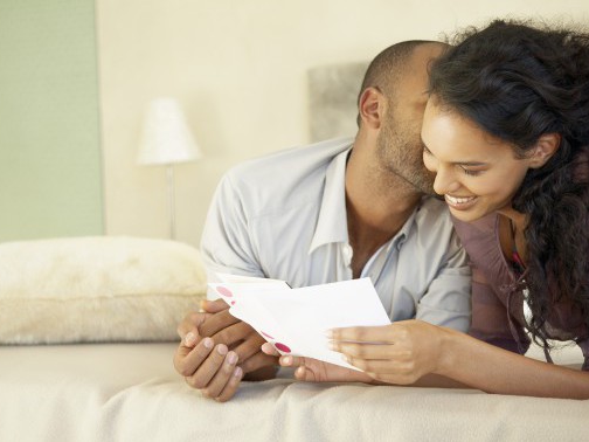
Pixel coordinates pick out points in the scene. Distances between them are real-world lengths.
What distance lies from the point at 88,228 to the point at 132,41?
3.42 ft

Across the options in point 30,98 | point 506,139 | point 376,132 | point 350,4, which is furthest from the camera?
point 30,98

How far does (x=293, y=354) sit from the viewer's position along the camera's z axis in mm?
1538

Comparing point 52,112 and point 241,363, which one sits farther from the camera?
point 52,112

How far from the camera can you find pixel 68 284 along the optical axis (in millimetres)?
2115

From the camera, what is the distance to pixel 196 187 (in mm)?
4470

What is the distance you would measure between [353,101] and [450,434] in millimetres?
2716

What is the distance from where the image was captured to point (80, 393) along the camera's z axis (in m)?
1.65

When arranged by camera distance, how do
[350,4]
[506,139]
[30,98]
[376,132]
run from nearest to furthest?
[506,139], [376,132], [350,4], [30,98]

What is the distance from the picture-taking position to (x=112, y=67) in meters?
4.61

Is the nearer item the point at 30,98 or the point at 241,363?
the point at 241,363

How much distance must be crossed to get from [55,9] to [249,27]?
1169mm

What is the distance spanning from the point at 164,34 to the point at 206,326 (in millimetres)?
3119

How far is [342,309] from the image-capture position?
4.39ft

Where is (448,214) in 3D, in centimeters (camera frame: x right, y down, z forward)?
(34, -1, 190)

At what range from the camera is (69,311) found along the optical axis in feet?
6.85

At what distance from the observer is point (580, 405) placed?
4.31ft

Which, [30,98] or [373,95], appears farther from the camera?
[30,98]

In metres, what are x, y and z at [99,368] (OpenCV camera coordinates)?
(-0.41, 0.31, 1.81)

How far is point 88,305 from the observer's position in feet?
6.86

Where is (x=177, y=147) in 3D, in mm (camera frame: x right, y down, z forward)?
(-570, -354, 4160)

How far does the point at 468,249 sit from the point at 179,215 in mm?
2926

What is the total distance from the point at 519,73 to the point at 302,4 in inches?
111
